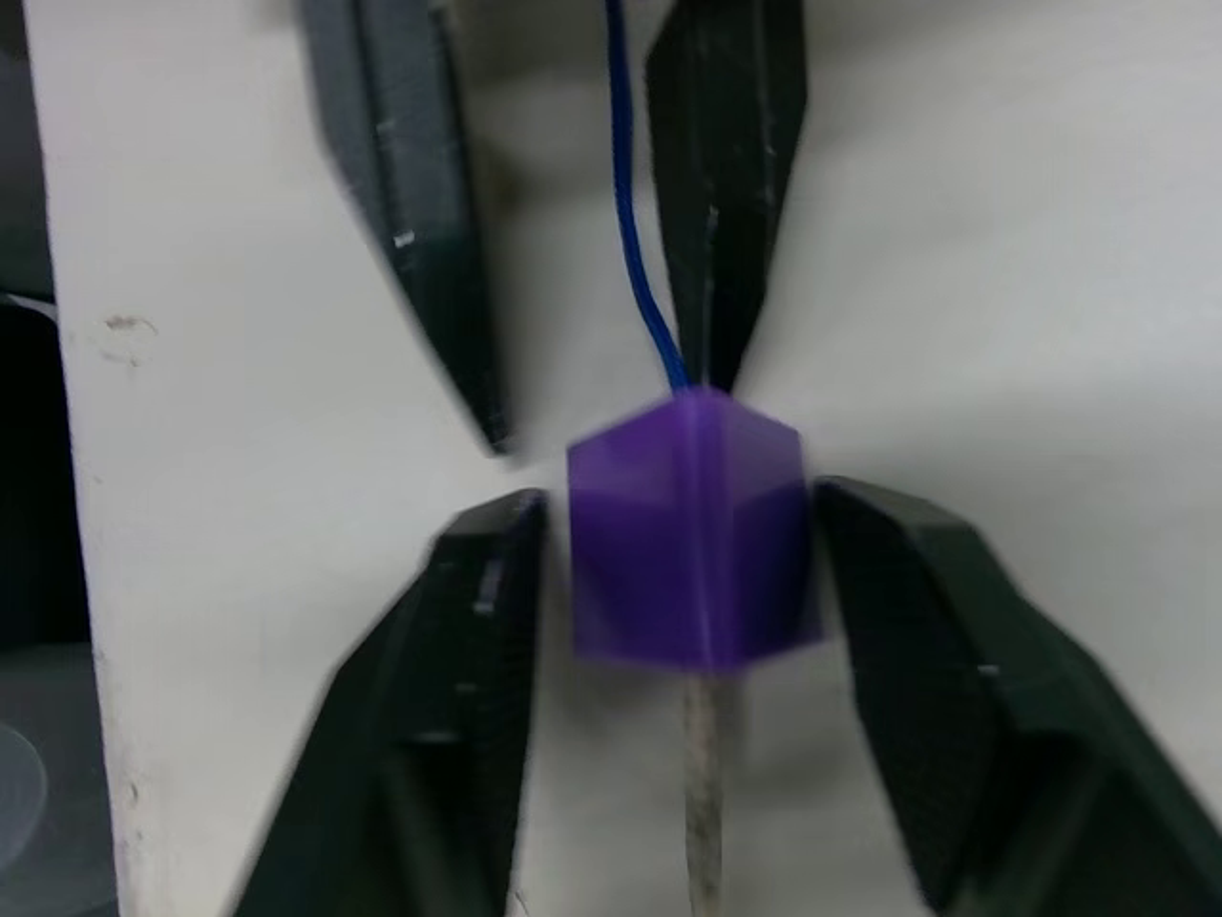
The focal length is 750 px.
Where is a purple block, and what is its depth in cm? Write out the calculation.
Location: (690, 524)
Edges: (685, 392), (695, 669)
Apparent size = sqrt((695 - 685)^2 + (669 - 392)^2) = 277 px
True size: about 2.8 cm
Distance from the camera = focal length * true size / apparent size = 750 * 2.8 / 277 = 7.6 cm
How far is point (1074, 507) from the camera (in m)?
0.096
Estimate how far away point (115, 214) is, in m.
0.113
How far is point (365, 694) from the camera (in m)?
0.063
